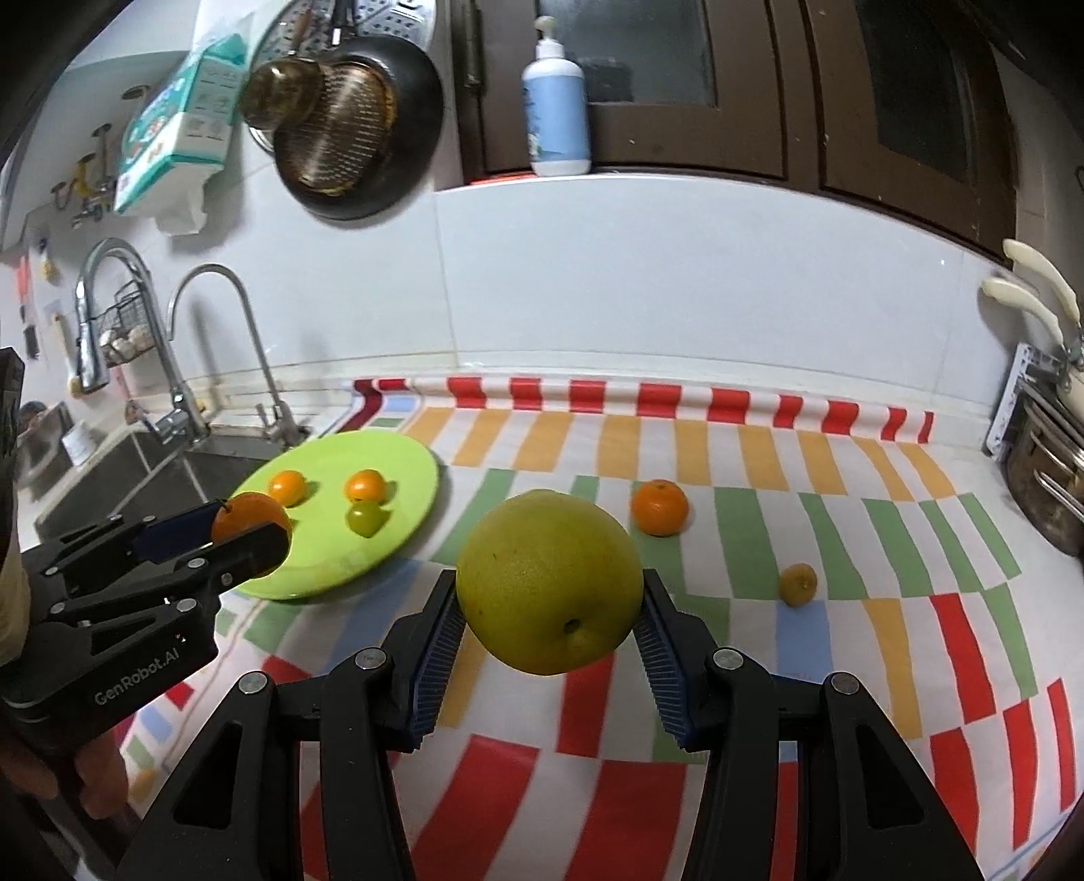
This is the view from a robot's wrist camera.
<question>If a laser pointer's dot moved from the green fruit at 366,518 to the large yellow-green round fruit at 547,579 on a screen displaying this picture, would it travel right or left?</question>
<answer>right</answer>
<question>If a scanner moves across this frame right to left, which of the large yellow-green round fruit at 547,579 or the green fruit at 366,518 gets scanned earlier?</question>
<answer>the large yellow-green round fruit</answer>
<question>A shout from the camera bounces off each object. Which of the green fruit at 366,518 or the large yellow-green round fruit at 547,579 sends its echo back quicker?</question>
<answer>the large yellow-green round fruit</answer>
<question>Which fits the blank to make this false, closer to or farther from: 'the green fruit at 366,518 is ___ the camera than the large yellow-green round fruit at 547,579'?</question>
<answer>closer to</answer>
